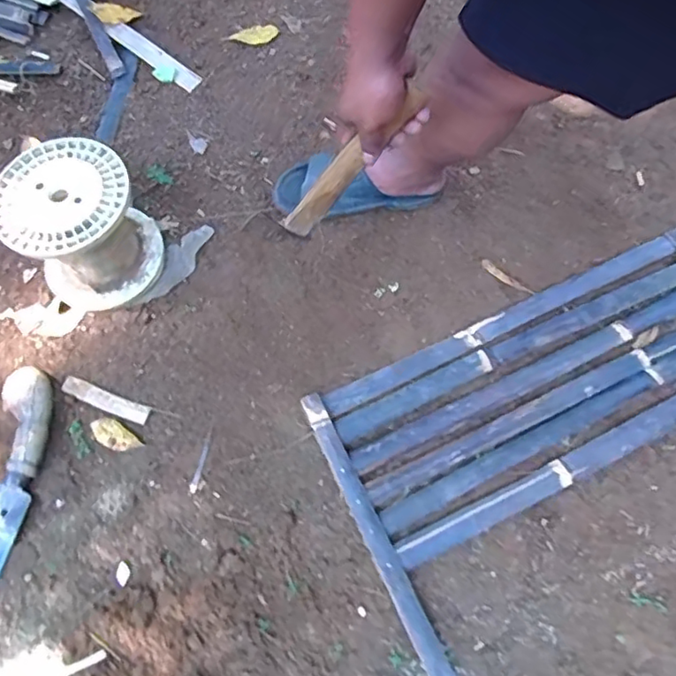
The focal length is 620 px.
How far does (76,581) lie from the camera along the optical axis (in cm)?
84.5

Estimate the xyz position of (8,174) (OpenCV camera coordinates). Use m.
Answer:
(-0.476, -0.236, 0.861)

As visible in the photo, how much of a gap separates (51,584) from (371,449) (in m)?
0.467

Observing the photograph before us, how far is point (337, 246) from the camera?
104.4cm

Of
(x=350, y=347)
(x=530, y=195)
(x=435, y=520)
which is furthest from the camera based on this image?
(x=530, y=195)

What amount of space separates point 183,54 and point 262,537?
0.899 m

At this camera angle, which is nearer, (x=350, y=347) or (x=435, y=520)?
(x=435, y=520)

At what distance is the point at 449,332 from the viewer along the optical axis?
38.21 inches

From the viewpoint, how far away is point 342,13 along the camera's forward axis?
1.219 meters

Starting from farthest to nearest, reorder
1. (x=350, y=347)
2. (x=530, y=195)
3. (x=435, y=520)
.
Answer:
(x=530, y=195), (x=350, y=347), (x=435, y=520)

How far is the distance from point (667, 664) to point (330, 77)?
1.074 metres

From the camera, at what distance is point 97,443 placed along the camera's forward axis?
92.1cm

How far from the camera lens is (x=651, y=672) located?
2.644ft

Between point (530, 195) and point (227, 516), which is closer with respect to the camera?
point (227, 516)

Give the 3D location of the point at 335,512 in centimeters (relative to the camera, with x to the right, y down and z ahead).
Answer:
(-0.4, 24.1, 87.7)

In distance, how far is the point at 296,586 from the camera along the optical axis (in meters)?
0.845

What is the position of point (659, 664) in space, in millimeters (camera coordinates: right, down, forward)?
(399, 404, 808)

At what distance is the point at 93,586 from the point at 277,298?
484 mm

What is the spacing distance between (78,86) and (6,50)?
0.147 meters

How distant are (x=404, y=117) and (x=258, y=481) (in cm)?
53.9

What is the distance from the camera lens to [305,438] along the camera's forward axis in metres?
0.910

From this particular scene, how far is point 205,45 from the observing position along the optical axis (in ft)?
3.841

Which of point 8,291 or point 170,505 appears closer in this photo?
point 170,505
